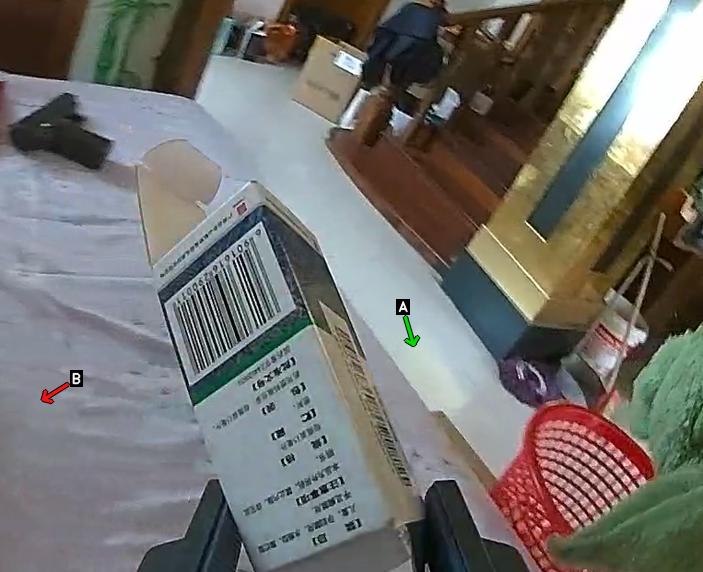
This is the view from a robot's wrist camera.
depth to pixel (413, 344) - 2.01 m.
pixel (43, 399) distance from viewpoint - 0.30 m.
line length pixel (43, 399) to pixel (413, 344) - 1.77 m.
